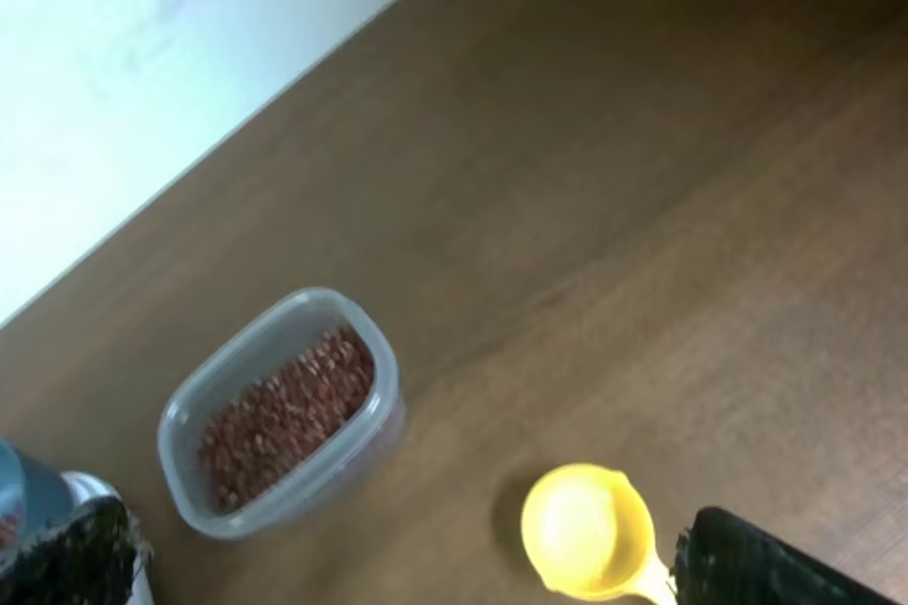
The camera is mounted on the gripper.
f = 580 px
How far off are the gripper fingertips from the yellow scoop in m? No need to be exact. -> 0.25 m
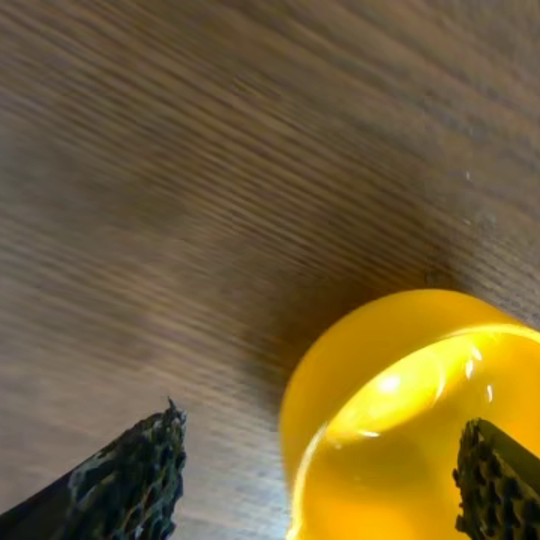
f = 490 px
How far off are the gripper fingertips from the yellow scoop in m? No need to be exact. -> 0.03 m
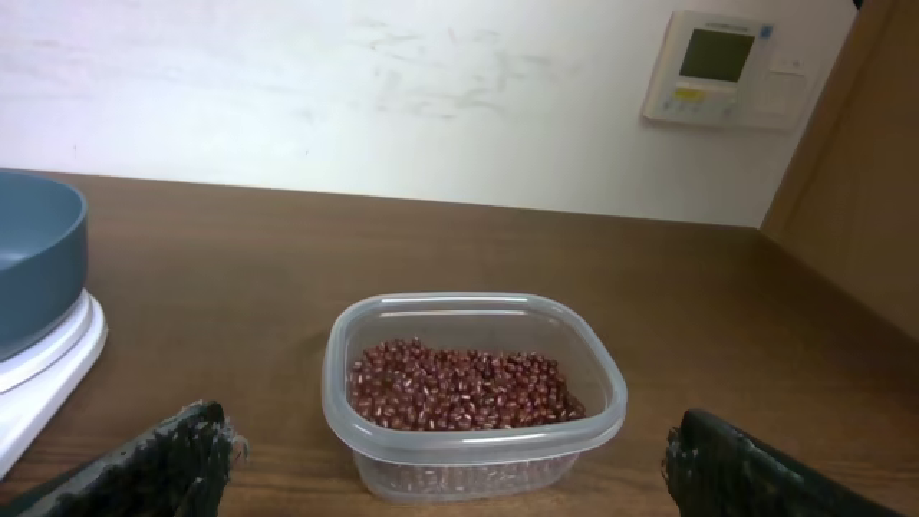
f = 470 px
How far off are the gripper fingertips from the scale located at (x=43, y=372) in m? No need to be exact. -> 0.30 m
